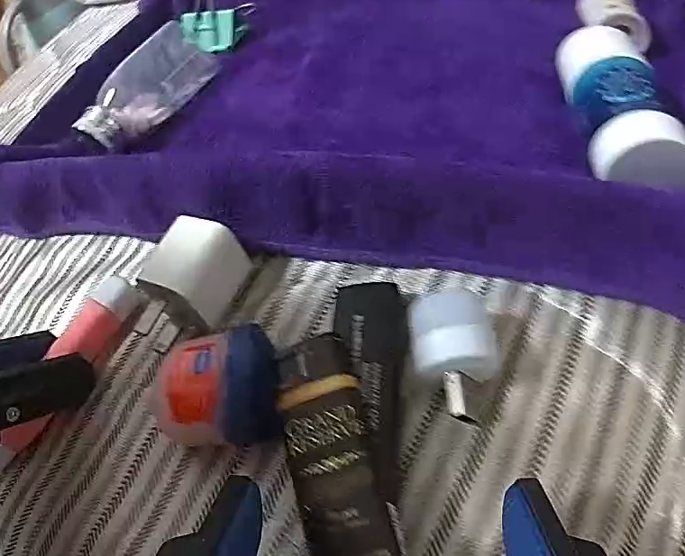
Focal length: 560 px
point <155, 270> camera depth:
17.8 cm
depth to point <336, 523>:
11.8 cm
point <205, 281> depth value:
17.8 cm
Euclidean point <312, 512>–point <304, 442>:
1.9 cm
